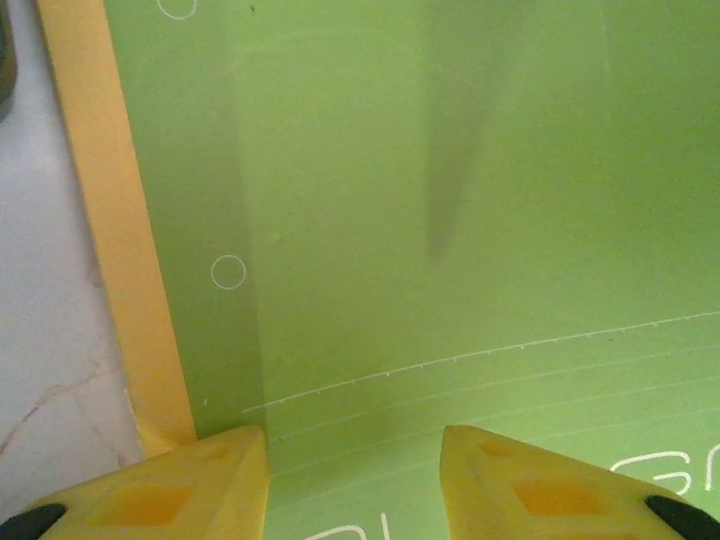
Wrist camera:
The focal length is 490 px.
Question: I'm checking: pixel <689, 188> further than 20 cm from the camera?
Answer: no

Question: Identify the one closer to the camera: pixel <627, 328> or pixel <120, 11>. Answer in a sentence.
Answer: Pixel <120, 11> is the nearer one.

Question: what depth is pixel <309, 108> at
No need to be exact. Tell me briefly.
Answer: Depth: 9 cm.

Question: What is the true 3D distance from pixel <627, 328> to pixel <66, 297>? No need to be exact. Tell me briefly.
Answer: About 12 cm.

